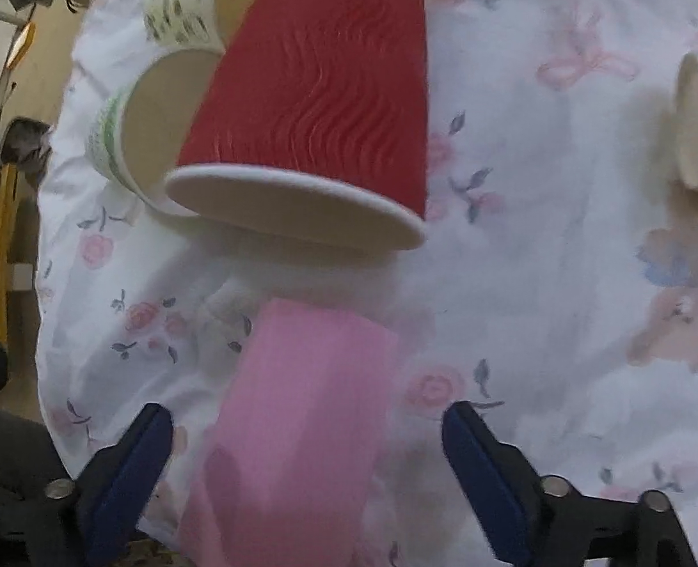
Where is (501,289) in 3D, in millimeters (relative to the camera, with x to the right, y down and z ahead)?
(57, 2, 140)

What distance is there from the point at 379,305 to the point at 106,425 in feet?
0.56

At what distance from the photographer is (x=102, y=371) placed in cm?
18.3

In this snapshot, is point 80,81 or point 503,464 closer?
point 503,464

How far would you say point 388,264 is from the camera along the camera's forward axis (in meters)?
0.16

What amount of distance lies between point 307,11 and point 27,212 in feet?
5.09

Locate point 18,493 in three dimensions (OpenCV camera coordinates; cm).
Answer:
(-21.1, 13.6, 15.9)

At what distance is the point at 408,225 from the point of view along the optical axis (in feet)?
0.34

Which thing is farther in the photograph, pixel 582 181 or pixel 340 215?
pixel 582 181

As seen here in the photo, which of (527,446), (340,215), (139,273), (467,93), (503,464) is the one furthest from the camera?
(139,273)

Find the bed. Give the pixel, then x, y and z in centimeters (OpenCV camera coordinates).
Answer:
(546,286), at (7.3, 0.0, 13.3)

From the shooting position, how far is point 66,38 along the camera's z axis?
1.13 meters

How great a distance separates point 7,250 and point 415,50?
1.45 m

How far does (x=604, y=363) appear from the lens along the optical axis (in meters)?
0.12

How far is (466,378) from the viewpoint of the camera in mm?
141

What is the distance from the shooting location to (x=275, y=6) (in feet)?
0.33

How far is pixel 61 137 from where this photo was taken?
202 mm

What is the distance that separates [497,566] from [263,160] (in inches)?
6.37
